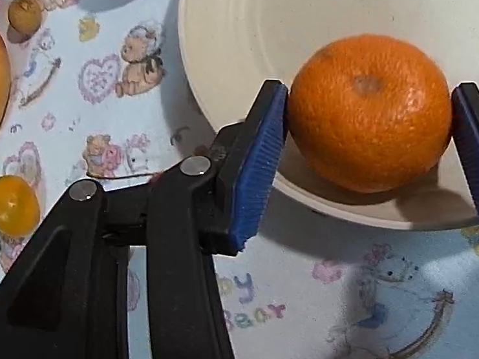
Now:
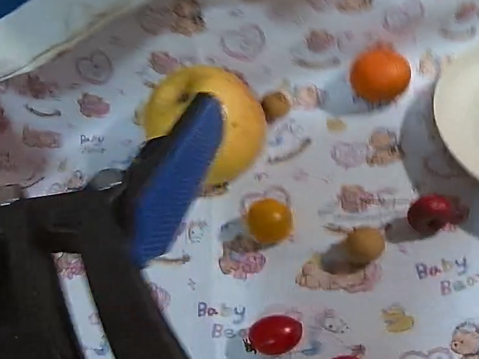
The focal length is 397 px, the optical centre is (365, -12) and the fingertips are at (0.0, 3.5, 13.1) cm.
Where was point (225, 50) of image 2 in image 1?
out of view
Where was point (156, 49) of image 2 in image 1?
out of view
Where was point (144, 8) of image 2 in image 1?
out of view
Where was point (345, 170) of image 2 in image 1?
[92, 108]
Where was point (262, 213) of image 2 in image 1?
out of view
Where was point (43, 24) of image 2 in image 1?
out of view
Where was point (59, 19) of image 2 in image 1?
out of view
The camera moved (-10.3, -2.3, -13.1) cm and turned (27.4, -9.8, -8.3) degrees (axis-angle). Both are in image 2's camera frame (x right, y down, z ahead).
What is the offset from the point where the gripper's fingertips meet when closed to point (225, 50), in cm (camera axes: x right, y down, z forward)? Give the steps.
In image 1: out of view, so can't triangulate
Estimated depth: about 29.7 cm
Right of the camera: about -11.1 cm
Down from the camera: about 4.9 cm
Offset = (right, down, depth) - fingertips = (-11.1, 4.9, 29.7) - (0.0, 3.5, 13.1) = (-11.1, 1.4, 16.6) cm
Is that point where the fingertips would close? no
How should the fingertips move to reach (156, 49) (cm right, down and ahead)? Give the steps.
In image 1: out of view, so can't triangulate
Estimated depth: about 27.8 cm
Right of the camera: about -16.4 cm
Down from the camera: about 4.8 cm
Offset = (right, down, depth) - fingertips = (-16.4, 4.8, 27.8) - (0.0, 3.5, 13.1) = (-16.4, 1.3, 14.7) cm
Is that point where the fingertips would close? no
